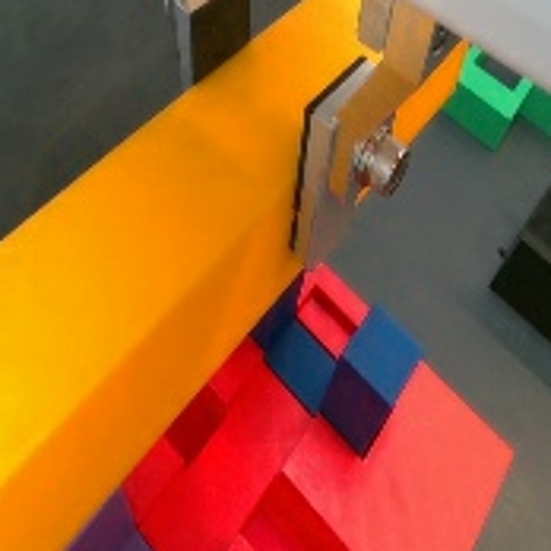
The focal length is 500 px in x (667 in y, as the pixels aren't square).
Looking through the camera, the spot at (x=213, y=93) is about 155 mm away.
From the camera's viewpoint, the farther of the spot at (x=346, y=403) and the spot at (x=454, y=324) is the spot at (x=454, y=324).
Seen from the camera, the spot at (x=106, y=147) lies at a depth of 393 mm.
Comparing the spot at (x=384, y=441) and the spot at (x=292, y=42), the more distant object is the spot at (x=384, y=441).
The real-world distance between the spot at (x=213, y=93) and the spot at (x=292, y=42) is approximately 34 mm.
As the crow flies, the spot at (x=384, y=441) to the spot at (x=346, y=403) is 40 mm.
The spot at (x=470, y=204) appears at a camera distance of 443 mm.
